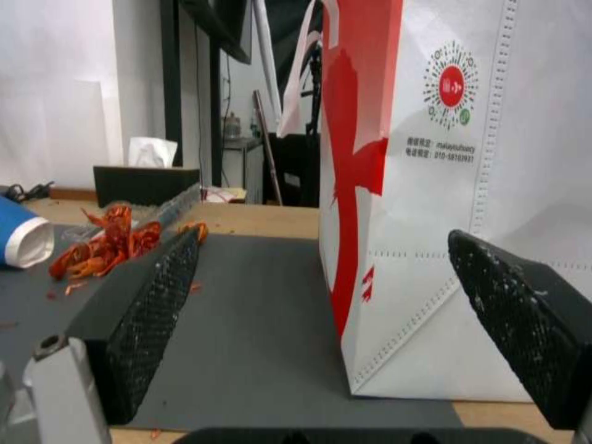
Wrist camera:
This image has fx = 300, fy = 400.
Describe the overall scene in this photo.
A black-padded gripper is held over a table covered with a dark grey mat. A large white and red bag stands on the right, while cooked red crayfish and a blue cup lying on its side are on the left. Behind the table are white walls and a cluttered background.
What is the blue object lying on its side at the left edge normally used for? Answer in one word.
Drinking
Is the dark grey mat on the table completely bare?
No, there are several things resting on it.
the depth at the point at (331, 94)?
31.7 centimetres
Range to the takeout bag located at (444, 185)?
22.9 centimetres
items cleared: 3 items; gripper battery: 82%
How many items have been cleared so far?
So far, 3 items have been cleared.
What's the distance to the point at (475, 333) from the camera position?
25.0 centimetres
